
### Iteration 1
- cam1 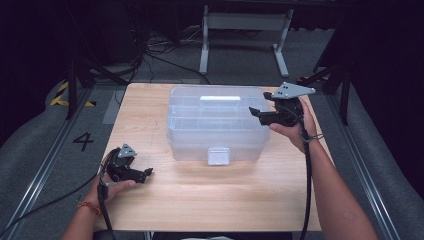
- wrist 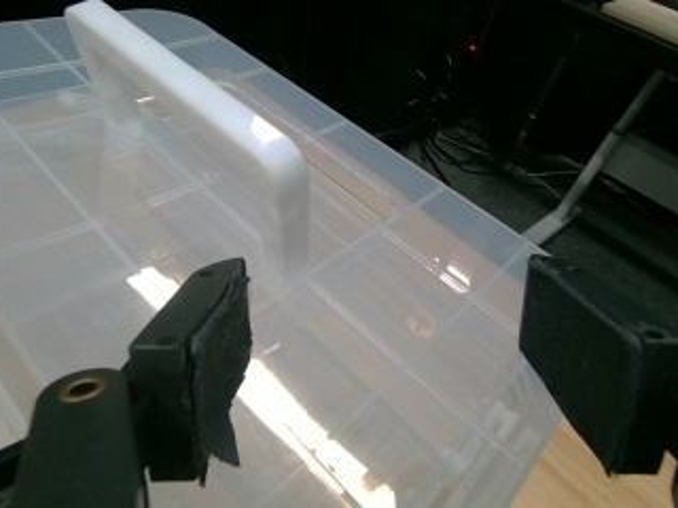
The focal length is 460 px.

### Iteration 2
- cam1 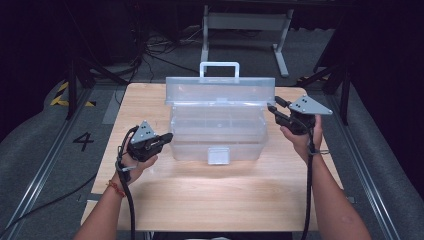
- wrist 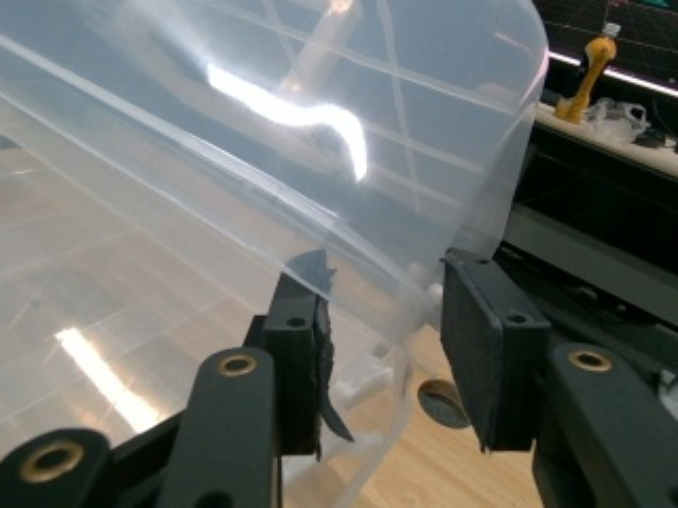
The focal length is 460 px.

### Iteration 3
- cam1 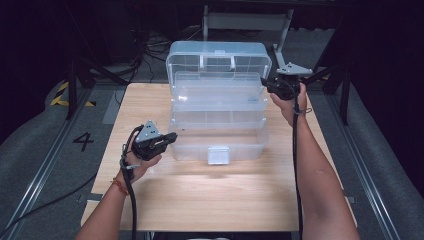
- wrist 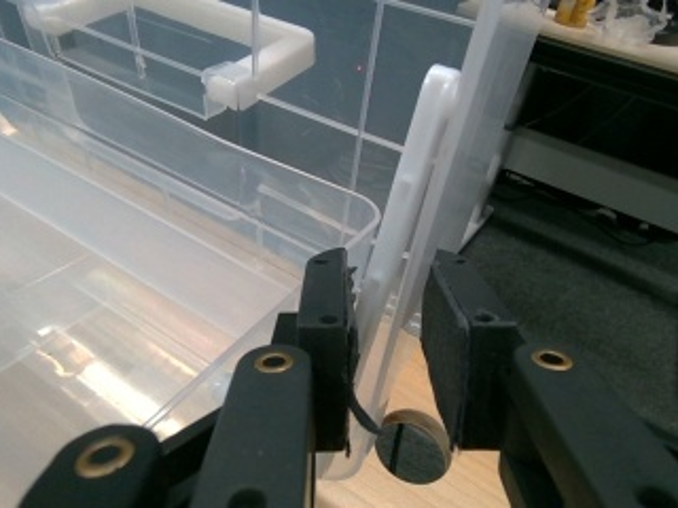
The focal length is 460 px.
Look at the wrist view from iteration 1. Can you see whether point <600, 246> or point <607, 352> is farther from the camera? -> point <600, 246>
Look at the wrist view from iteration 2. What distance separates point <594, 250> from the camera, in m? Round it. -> 1.5m
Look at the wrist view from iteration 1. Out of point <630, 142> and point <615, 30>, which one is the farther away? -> point <630, 142>
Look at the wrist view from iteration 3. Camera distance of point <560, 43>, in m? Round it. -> 0.8m
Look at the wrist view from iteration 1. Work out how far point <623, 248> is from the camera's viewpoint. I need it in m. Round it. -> 1.6m
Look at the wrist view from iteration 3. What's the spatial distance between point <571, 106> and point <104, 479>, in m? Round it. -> 1.7m
